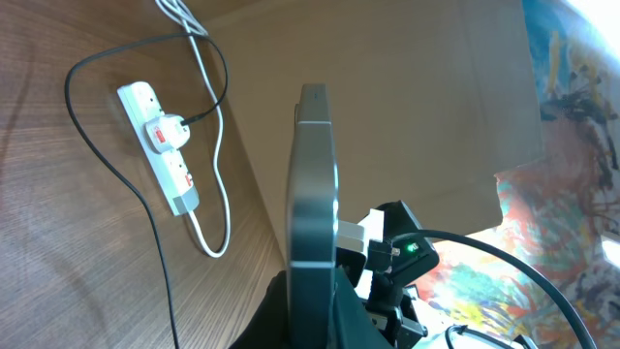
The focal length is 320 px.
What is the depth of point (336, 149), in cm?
86.1
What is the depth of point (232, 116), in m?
0.85
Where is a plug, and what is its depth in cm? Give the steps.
Location: (169, 134)
Opposite edges: (149, 138), (188, 127)
Size in pixels = sqrt((188 - 149)^2 + (138 - 127)^2) = 41 px
Physical size: about 5.6 cm
Depth = focal length * physical size / size in pixels = 320 * 5.6 / 41 = 43.7 cm
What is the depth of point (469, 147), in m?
0.84
